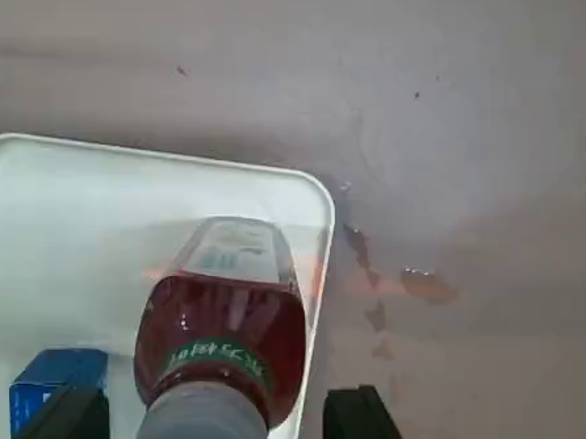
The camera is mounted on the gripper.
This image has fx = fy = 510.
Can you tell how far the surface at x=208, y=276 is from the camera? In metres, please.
Roughly 0.217 m from the viewpoint.
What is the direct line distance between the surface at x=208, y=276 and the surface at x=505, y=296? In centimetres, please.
Around 27.5 cm.
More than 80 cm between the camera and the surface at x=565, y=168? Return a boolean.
False
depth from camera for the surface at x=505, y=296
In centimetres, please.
Approximately 40.3 cm.
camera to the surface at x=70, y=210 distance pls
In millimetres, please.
367 mm from the camera.
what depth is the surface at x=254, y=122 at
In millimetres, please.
Its depth is about 368 mm.
